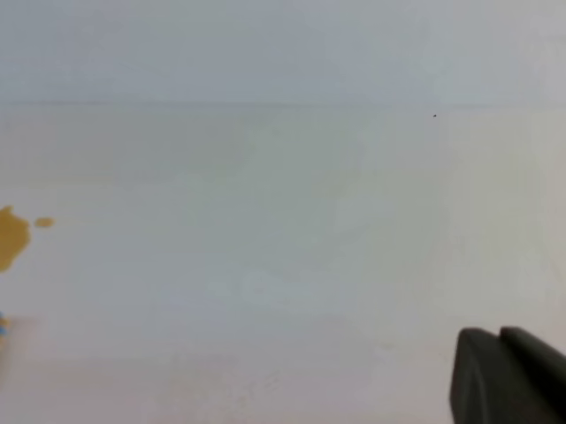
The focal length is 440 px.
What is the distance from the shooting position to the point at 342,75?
52.0cm

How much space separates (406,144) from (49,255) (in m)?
0.363

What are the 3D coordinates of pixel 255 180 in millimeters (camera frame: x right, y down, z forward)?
(-26, -24, 424)

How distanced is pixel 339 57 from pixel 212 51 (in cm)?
14.6

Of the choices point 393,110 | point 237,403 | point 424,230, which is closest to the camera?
point 237,403

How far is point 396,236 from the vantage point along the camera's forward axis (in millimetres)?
377

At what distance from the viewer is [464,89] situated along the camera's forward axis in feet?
1.750

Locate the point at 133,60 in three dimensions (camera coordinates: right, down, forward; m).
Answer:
(-0.170, -0.166, 0.503)

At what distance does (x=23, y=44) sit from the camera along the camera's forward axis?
0.492 metres

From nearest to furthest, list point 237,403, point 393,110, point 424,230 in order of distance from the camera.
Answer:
point 237,403, point 424,230, point 393,110

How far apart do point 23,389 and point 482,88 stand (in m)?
0.541

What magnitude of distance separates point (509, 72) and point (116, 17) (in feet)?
1.500

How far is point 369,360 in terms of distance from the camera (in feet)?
0.929

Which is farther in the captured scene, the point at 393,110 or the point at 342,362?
the point at 393,110

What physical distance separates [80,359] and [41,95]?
375mm

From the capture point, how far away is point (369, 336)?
298 mm

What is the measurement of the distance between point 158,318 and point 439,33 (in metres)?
0.429

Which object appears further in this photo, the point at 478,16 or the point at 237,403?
the point at 478,16

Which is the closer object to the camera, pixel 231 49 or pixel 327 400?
pixel 327 400

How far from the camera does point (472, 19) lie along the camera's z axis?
1.615 ft

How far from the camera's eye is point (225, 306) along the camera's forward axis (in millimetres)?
310

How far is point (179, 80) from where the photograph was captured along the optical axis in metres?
0.516

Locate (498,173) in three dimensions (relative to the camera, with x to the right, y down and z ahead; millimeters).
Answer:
(221, -32, 449)
